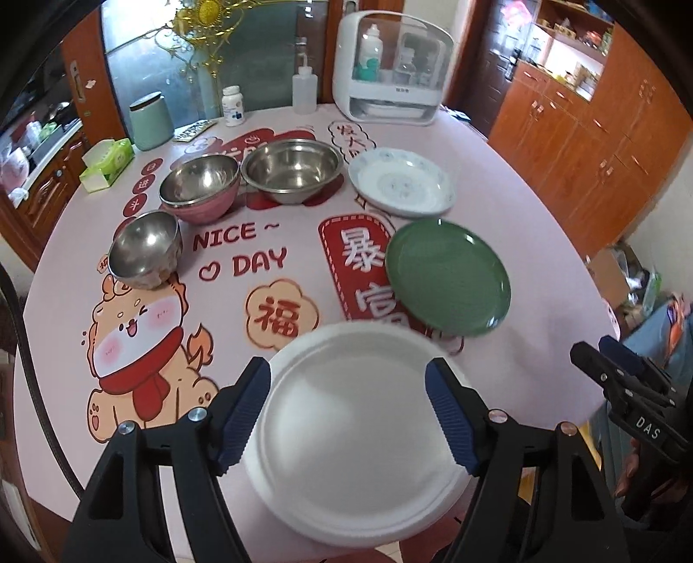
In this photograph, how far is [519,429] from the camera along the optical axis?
63 millimetres

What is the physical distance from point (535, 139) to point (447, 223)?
6.279 feet

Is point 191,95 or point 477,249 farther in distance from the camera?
point 191,95

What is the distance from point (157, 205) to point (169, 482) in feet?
1.38

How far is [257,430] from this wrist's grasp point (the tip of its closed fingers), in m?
0.14

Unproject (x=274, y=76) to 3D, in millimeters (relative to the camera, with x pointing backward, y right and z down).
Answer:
(-523, -190, -590)

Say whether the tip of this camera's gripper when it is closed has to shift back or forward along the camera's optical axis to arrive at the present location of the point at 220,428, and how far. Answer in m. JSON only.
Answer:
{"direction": "back", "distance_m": 0.063}

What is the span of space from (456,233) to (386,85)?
0.39 meters

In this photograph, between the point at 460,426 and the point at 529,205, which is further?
the point at 529,205

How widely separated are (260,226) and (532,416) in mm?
440

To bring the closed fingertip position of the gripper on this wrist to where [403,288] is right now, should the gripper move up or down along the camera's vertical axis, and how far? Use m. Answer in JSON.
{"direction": "up", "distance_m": 0.041}

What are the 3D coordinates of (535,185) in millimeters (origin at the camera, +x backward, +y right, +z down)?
(-1505, 1436, -816)

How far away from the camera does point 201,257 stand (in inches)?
12.43

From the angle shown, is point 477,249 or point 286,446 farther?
point 477,249

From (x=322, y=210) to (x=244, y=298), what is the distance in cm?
17.2

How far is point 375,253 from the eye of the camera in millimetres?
341

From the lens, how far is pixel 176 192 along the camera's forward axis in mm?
306

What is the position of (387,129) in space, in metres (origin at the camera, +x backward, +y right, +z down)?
(-0.539, 0.102, -0.389)

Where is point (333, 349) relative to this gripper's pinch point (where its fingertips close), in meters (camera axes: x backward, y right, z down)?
(-0.130, -0.011, 0.020)

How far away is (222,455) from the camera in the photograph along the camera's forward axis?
0.06 metres

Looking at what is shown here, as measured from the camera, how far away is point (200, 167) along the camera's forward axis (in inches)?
12.86

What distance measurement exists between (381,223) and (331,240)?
0.08m

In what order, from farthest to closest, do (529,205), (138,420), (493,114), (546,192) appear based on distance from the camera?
(493,114) → (546,192) → (529,205) → (138,420)

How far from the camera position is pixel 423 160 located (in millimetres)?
427

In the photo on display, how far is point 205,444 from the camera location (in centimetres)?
6.3

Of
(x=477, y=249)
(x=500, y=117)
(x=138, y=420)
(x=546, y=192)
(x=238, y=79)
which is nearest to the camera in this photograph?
(x=138, y=420)

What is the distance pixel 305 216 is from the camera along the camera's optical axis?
14.34 inches
